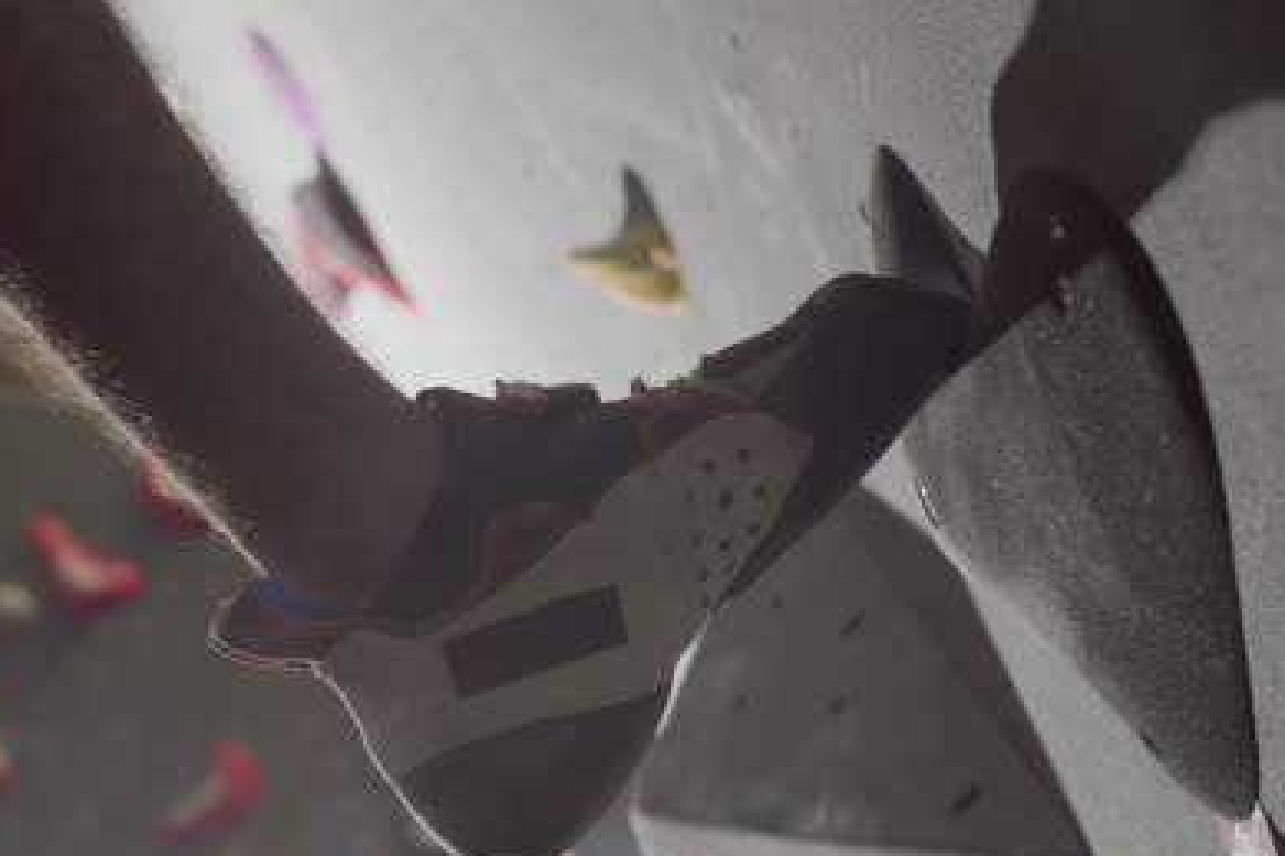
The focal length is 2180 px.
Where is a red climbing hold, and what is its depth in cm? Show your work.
Location: (77, 570)
Endpoints: (24, 530), (123, 603)
Apparent size = √((123 - 24)² + (603 - 530)²) = 123 px
True size ≈ 12.2 cm
Distance = focal length × true size / apparent size = 2180 × 12.2 / 123 = 216.2 cm
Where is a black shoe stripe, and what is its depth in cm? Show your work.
Location: (536, 642)
Endpoints: (450, 672), (622, 613)
Apparent size = √((622 - 450)² + (672 - 613)²) = 182 px
True size ≈ 7.2 cm
Distance = focal length × true size / apparent size = 2180 × 7.2 / 182 = 86.2 cm
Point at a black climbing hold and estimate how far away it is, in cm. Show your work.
Location: (1098, 487)
Endpoints: (1012, 190), (1217, 811)
Apparent size = √((1217 - 1012)² + (811 - 190)²) = 654 px
True size ≈ 23.2 cm
Distance = focal length × true size / apparent size = 2180 × 23.2 / 654 = 77.3 cm
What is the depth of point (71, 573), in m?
2.16
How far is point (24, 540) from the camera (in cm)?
219.2
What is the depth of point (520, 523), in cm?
85.2
